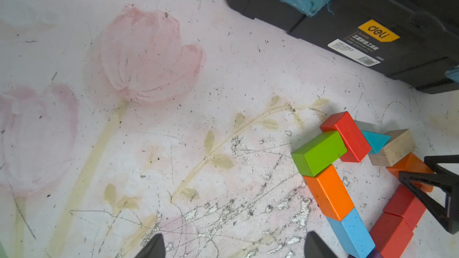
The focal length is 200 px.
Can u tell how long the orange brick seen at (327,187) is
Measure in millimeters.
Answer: close to 61 mm
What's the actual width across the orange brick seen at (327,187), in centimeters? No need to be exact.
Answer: Just about 4 cm.
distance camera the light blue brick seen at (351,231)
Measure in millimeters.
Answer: Around 253 mm.
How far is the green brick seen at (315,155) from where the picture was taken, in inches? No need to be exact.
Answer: Estimated at 10 in.
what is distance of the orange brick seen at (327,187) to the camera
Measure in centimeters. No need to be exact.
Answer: Depth: 25 cm.
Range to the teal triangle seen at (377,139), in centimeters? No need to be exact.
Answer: Somewhere near 28 cm.
